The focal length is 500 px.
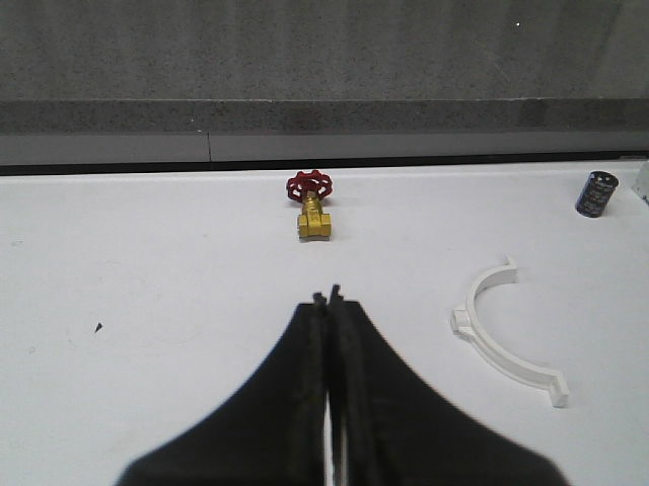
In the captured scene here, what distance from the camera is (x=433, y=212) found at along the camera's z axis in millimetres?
577

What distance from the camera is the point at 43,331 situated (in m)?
0.428

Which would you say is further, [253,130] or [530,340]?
[253,130]

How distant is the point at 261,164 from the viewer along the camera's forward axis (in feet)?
2.063

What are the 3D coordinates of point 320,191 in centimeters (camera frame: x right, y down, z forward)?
(-0.5, -3.3, 56.8)

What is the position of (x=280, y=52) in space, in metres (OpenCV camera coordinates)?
(-0.060, -0.226, 0.669)

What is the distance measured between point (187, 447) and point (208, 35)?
690 millimetres

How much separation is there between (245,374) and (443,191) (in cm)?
33.1

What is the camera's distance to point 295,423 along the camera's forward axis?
2.73 inches

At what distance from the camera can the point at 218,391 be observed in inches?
15.42

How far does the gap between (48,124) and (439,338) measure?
468 millimetres

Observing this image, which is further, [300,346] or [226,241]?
[226,241]

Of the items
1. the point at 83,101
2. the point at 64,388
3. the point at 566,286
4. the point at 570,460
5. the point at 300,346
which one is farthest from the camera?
the point at 83,101

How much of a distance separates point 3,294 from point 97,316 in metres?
0.095

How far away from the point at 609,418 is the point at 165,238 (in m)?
0.432

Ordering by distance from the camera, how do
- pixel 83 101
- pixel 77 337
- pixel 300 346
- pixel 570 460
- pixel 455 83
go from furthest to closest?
1. pixel 455 83
2. pixel 83 101
3. pixel 77 337
4. pixel 570 460
5. pixel 300 346

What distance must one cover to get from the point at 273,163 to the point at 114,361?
1.016 ft

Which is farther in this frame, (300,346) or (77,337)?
(77,337)

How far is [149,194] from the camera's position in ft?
1.895

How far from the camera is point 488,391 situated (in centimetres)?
40.3

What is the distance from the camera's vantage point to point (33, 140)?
0.570m

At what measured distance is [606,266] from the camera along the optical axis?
51.9 centimetres

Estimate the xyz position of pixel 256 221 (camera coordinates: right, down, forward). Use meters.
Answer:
(-0.077, 0.001, 0.552)
